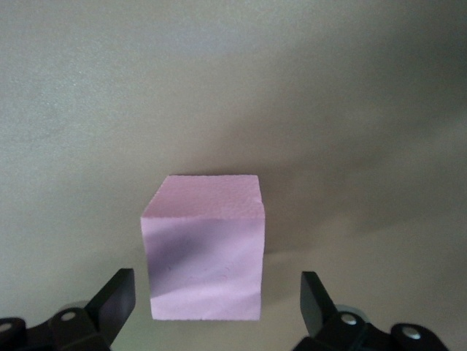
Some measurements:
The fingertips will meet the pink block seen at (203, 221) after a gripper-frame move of 0.5 centimetres to the left, 4.6 centimetres up and 3.1 centimetres back.
